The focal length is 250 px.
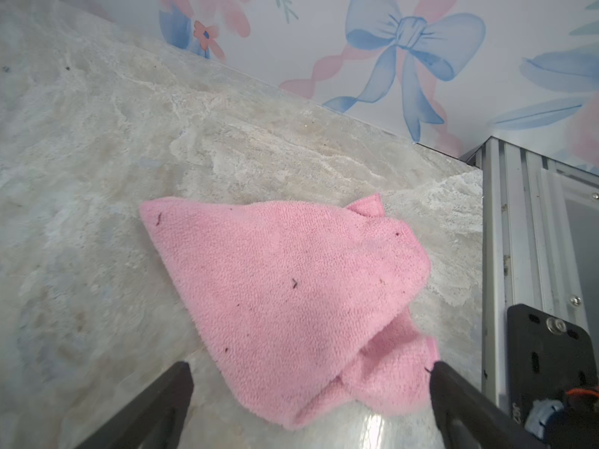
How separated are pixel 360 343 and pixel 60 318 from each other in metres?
0.211

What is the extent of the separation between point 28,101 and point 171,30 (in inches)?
8.08

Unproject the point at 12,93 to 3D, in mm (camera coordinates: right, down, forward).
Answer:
(-288, -123, 269)

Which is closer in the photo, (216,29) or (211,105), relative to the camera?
(211,105)

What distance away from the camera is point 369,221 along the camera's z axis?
23.5 centimetres

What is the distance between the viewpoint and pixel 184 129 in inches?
10.69

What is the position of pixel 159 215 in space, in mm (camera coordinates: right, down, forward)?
(-110, -6, 203)

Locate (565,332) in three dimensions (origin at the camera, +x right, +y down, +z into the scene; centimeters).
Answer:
(22.7, 8.6, 20.1)

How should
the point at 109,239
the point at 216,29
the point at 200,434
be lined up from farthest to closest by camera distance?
the point at 216,29
the point at 109,239
the point at 200,434

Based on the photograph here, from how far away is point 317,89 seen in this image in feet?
1.190

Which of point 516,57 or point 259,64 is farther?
point 259,64

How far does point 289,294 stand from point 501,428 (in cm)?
15.8

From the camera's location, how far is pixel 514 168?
30.0cm

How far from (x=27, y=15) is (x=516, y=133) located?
61.6 centimetres

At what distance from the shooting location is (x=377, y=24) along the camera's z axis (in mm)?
278

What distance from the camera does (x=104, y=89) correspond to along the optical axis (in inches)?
11.20

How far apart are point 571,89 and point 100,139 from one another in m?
0.486

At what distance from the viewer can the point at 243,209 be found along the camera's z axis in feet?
0.710

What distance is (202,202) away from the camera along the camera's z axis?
0.719 feet

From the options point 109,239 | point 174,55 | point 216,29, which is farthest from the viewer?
point 216,29

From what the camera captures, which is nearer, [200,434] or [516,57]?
[200,434]

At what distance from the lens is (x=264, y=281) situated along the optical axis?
0.206 metres

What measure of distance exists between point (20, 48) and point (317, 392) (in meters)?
0.454
